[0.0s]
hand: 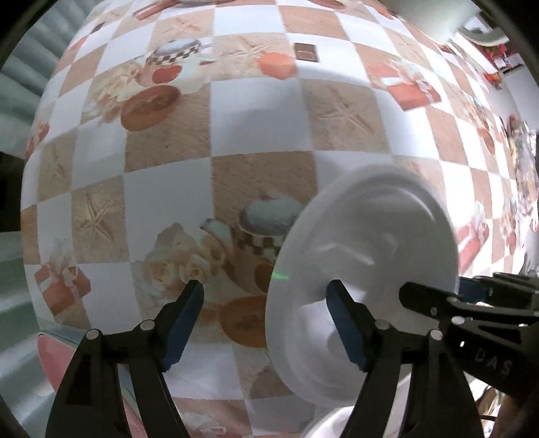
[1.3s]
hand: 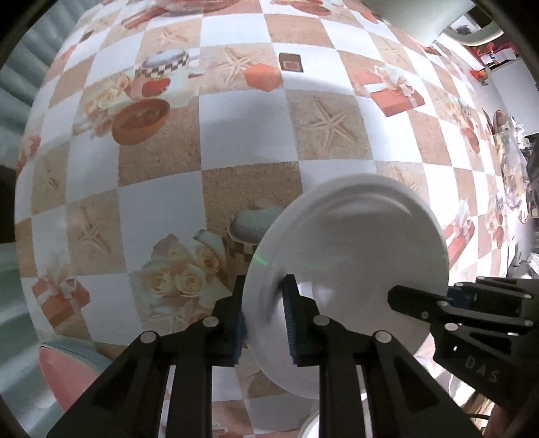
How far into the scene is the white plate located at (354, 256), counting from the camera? Approximately 14.1 cm.
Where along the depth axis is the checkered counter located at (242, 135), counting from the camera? Approximately 13.8 cm.
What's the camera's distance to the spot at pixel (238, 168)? Approximately 13.8 cm.
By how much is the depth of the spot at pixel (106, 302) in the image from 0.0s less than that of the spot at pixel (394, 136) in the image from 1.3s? 2.7 cm.
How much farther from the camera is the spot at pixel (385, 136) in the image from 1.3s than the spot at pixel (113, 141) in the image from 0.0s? 2.8 cm.
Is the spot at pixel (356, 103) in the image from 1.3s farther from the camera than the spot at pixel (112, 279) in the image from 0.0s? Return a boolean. True
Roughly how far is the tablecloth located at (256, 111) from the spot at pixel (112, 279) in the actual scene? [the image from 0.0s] Approximately 16.5 cm.
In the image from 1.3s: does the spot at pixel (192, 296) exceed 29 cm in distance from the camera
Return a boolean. False
